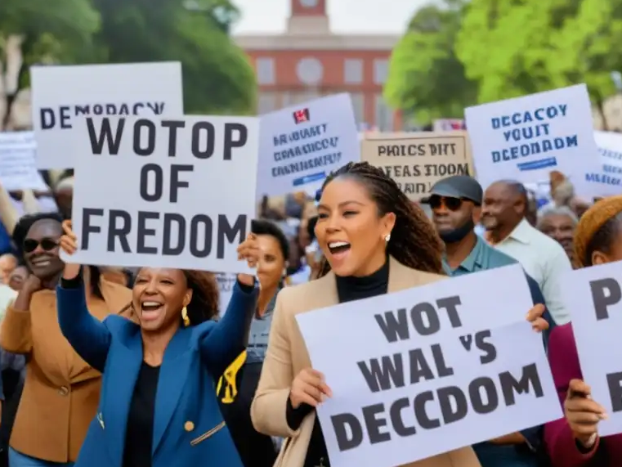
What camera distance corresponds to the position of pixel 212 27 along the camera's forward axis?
2148 inches

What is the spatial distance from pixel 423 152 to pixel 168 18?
1636 inches

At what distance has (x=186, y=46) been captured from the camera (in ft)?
162

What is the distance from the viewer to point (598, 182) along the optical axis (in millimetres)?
10185

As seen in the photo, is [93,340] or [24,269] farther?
[24,269]

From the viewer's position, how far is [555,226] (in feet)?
26.8

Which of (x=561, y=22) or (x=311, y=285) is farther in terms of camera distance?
(x=561, y=22)

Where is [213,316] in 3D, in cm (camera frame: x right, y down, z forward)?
(-36, 30, 505)

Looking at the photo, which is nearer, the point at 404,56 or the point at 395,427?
the point at 395,427

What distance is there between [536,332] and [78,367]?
221 cm

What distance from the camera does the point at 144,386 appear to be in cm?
466

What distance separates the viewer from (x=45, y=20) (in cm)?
3240

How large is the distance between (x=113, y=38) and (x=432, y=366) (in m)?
44.1

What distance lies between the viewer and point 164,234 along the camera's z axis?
4.91 metres

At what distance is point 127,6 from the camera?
47.7 m

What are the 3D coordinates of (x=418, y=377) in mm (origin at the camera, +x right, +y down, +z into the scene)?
(309, 415, 3966)

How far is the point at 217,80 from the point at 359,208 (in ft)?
156

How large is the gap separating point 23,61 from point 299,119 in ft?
104

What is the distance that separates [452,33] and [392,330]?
64.8 m

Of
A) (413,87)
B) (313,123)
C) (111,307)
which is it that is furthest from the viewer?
(413,87)

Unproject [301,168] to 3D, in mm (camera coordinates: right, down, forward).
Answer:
(-67, -442, 9429)

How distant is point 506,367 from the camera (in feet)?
13.0

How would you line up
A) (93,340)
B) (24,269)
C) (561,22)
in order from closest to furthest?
1. (93,340)
2. (24,269)
3. (561,22)
